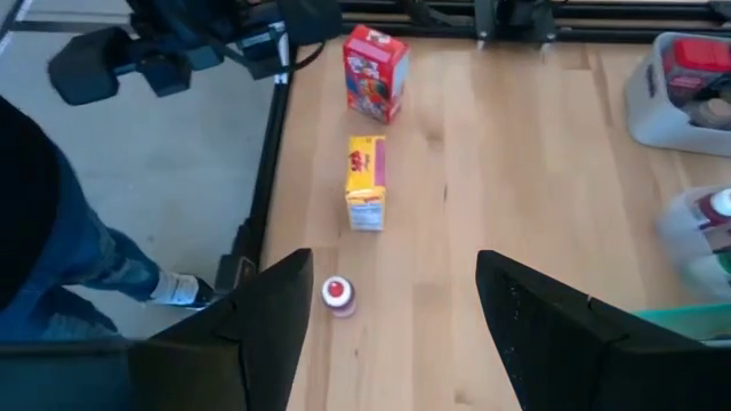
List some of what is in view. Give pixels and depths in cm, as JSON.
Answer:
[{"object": "yellow carton", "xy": [366, 184], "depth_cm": 37.5}, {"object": "red-capped bottle", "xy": [337, 296], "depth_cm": 35.6}, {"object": "red carton", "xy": [376, 71], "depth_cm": 46.3}]

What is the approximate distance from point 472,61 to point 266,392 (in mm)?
620

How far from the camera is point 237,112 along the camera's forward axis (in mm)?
1602

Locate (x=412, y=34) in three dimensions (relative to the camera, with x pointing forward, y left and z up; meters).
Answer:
(0.617, -0.082, 0.280)

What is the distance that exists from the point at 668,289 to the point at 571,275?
11.4 centimetres

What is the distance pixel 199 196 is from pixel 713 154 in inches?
57.41

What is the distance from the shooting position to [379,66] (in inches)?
17.78

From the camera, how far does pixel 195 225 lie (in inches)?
54.71

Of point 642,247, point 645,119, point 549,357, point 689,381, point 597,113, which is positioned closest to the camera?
point 689,381

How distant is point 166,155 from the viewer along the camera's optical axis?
4.973 feet

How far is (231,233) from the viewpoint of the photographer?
1375 millimetres

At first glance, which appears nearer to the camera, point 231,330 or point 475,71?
point 231,330

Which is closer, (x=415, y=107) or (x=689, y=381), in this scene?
(x=689, y=381)

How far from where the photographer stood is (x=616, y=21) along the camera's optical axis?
0.617m

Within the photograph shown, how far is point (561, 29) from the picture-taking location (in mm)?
600

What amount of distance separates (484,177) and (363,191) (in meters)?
0.219

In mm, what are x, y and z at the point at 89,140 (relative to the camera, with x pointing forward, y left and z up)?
(1552, 1155, 261)

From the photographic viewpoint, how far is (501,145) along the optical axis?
0.533m
